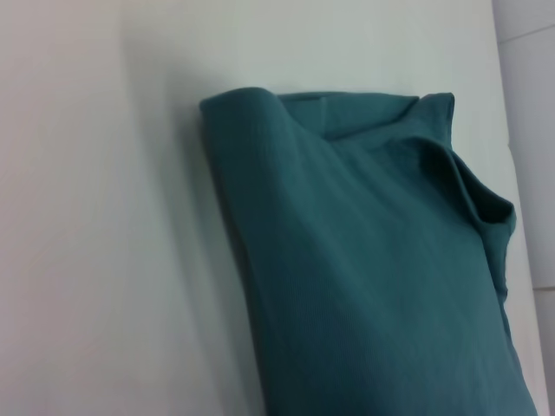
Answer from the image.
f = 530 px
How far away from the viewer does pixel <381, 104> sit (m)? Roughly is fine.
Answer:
Somewhere near 0.34 m.
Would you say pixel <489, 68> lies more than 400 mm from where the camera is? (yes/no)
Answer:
Yes
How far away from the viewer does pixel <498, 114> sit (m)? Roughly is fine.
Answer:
The depth is 0.73 m.
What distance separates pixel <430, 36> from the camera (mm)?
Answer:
Maybe 501 mm.
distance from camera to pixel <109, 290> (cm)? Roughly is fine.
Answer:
It's 15 cm away.
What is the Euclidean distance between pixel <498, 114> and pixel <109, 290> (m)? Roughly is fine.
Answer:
They're about 0.69 m apart.
